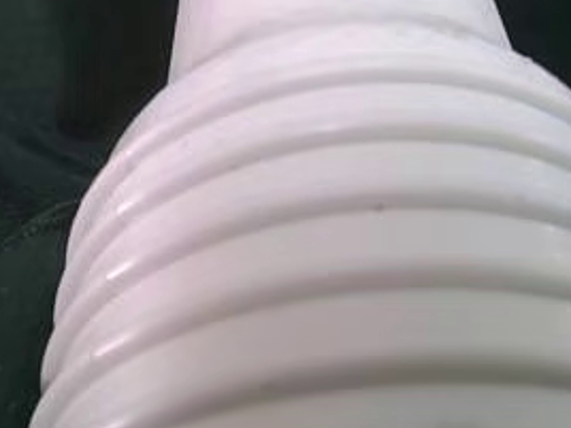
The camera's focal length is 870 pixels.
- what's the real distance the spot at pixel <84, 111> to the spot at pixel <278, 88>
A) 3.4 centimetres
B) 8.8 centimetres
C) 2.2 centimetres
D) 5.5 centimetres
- B
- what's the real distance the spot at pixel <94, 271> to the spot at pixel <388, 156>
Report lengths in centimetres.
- 2.2 centimetres
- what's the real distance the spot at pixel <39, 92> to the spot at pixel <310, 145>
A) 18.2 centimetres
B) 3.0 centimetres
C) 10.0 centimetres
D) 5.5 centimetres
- C
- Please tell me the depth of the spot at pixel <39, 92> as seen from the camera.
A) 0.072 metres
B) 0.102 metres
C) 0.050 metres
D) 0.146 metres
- D
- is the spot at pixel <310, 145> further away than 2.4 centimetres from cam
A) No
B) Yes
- B
